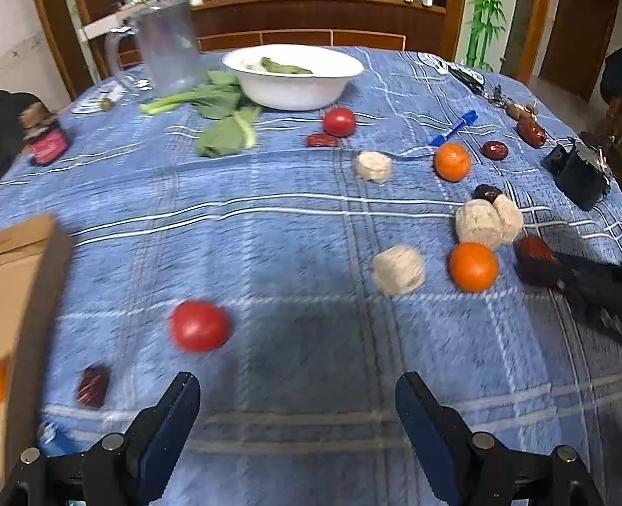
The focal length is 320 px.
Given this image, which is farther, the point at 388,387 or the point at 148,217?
the point at 148,217

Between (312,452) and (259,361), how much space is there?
57mm

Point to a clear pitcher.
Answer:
[167, 48]

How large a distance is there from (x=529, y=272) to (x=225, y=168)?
0.253 m

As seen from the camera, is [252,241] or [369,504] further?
[252,241]

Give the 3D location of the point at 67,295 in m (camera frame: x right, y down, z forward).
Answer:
(-0.186, 0.027, 0.187)

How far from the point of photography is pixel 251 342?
6.59 inches

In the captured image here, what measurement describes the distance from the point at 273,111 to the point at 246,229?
17.5 centimetres

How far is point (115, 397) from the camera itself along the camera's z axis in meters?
0.143

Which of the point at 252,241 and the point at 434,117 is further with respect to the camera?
the point at 434,117

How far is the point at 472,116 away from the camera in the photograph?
33.0 centimetres

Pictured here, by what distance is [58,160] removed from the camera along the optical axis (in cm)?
31.1

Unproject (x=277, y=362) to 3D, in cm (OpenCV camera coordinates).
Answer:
(-1.8, 5.8, 16.1)

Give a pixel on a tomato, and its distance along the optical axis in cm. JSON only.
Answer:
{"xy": [200, 326], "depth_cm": 15.3}

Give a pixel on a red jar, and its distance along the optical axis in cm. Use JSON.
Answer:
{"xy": [49, 141], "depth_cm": 29.4}

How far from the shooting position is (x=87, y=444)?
0.404ft

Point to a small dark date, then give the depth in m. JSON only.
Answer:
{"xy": [93, 386], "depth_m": 0.137}

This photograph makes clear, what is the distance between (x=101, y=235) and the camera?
8.74 inches

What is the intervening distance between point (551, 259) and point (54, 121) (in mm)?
548

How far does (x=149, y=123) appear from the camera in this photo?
335mm

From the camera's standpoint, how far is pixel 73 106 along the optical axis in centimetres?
41.5
